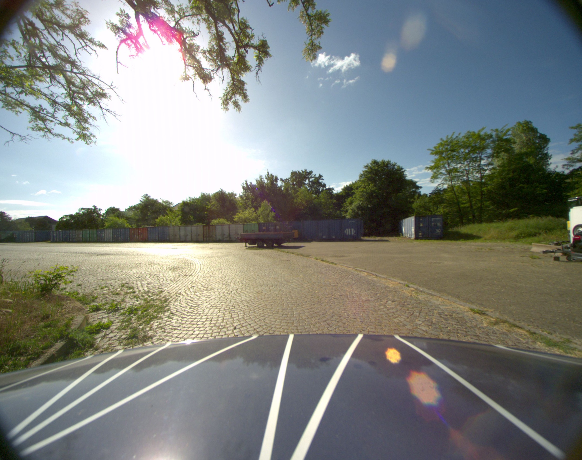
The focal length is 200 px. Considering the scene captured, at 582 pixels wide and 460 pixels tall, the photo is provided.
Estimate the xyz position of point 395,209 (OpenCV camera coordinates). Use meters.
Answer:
(18.34, -4.02, 36.42)

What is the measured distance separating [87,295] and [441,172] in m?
44.5

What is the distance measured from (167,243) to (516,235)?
125ft

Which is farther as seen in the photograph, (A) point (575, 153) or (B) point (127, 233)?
(B) point (127, 233)

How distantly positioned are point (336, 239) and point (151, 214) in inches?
2498

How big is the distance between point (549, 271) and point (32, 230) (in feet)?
305

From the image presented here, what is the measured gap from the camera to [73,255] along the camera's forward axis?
17.0 m

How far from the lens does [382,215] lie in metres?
40.2

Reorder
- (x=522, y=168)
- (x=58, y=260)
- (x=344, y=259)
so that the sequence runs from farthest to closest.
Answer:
(x=522, y=168), (x=58, y=260), (x=344, y=259)

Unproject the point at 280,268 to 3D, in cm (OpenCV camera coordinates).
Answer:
(-49, 154, 873)

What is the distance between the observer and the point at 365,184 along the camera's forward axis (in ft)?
130

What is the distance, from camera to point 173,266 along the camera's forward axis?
33.2ft

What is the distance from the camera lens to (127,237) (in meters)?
37.9

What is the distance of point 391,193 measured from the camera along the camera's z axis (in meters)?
39.4

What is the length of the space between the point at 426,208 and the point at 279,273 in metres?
48.1

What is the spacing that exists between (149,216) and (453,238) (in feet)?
242

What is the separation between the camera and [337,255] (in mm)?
13276

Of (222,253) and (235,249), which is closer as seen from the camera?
(222,253)

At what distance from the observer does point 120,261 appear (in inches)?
493

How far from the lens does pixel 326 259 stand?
11.9m

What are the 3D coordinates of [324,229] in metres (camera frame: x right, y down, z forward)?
(4.03, -0.35, 25.31)

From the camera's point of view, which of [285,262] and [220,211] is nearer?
[285,262]

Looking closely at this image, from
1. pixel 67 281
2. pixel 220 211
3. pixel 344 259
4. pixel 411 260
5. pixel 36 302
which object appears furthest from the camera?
pixel 220 211
